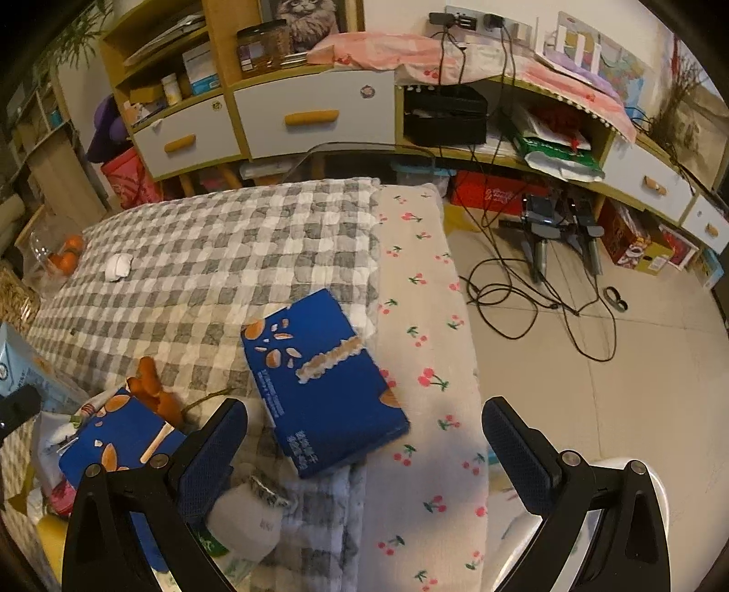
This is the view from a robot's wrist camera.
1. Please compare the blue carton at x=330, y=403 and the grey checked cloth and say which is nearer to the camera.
blue carton
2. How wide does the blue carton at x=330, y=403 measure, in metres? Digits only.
0.056
